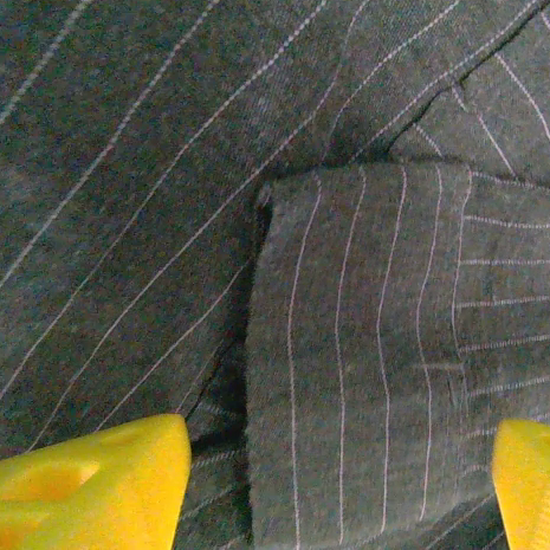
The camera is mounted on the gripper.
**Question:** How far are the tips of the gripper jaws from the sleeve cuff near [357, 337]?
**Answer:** 2.7 centimeters

